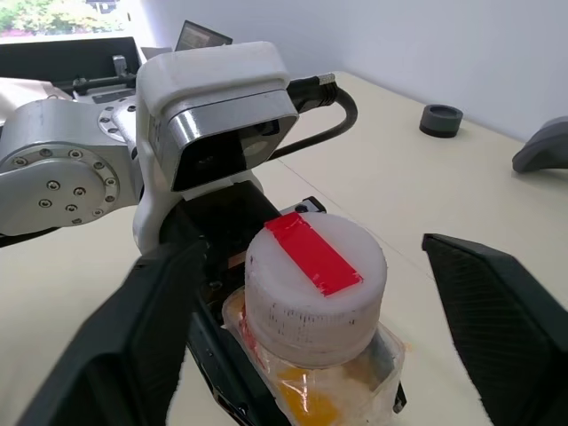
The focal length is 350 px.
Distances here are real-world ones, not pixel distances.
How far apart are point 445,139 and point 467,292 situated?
58.0 centimetres

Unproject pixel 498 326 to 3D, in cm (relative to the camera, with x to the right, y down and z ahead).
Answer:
(4.4, 2.2, 7.0)

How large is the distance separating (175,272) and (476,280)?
6.7 cm

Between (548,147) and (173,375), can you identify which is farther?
(548,147)

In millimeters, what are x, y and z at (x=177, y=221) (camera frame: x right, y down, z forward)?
(-48, 3, 163)

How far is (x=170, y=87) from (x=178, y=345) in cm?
6.8

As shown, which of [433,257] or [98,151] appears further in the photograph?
[98,151]

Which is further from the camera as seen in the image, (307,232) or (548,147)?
(548,147)

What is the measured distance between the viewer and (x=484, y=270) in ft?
0.248

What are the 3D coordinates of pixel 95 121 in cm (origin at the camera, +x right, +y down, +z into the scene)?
(-9.9, -5.0, 18.6)

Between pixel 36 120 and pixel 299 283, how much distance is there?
0.160 meters

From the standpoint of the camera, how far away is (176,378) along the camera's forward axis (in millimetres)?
77

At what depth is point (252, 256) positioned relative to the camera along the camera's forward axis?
110 millimetres

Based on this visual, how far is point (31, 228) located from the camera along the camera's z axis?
7.35 inches

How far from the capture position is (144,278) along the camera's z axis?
0.235ft

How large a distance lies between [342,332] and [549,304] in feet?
0.159

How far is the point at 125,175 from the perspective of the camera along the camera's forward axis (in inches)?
7.56

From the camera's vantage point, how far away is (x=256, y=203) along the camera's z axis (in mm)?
165

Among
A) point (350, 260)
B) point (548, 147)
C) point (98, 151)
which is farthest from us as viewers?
point (548, 147)

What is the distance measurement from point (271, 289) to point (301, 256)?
15 millimetres

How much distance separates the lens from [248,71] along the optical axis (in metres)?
0.107

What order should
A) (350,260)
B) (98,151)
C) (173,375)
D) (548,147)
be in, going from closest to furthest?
(173,375)
(350,260)
(98,151)
(548,147)

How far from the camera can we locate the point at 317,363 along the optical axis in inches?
4.03
